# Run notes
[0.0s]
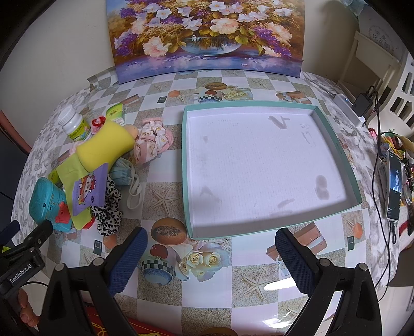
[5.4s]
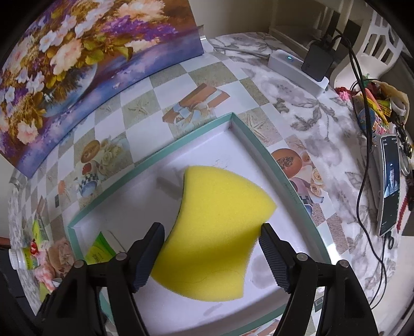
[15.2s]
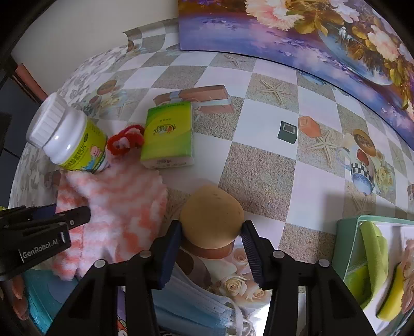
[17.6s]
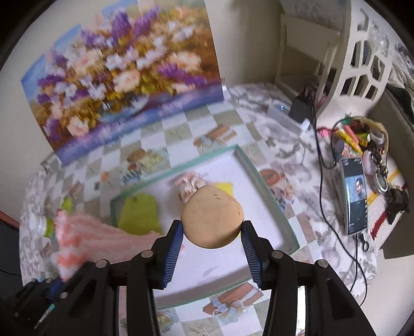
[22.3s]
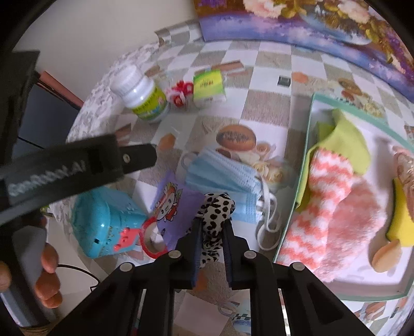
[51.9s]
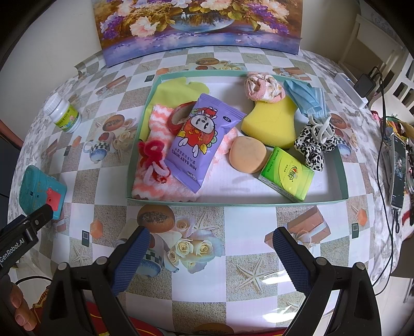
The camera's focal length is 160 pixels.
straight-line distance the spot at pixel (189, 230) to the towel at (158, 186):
65 millimeters.
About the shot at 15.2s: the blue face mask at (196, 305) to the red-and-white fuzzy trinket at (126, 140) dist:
148 millimeters.
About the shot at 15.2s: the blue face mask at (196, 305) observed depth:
94 millimeters.
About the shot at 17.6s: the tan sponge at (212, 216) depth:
115 millimeters.
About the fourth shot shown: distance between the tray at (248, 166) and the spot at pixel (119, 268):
288 millimeters.
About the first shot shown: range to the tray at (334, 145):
243 millimeters.
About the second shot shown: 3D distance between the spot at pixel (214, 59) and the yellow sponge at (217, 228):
298 millimeters.
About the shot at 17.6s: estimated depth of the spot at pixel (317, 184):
289 millimeters.
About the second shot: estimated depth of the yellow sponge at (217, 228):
107 millimeters.
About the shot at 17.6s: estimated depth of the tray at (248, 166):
312 millimeters.
